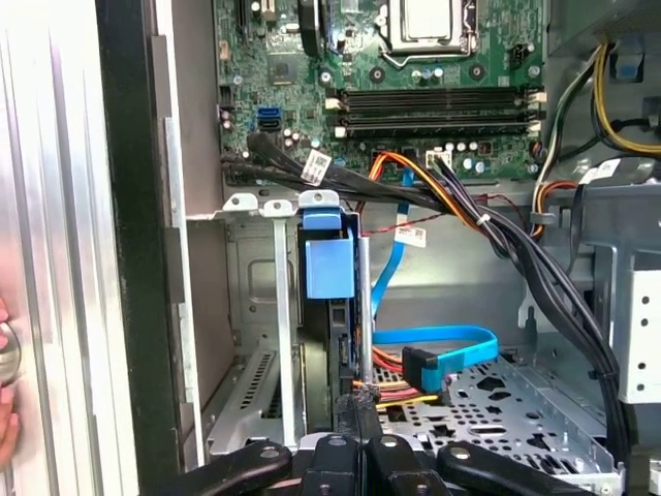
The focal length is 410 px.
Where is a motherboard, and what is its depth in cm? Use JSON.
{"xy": [349, 80], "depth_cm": 30.6}
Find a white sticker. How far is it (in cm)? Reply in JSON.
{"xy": [317, 162], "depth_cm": 24.3}
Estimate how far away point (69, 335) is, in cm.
35.0
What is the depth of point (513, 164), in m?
0.315
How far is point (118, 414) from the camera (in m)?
0.358
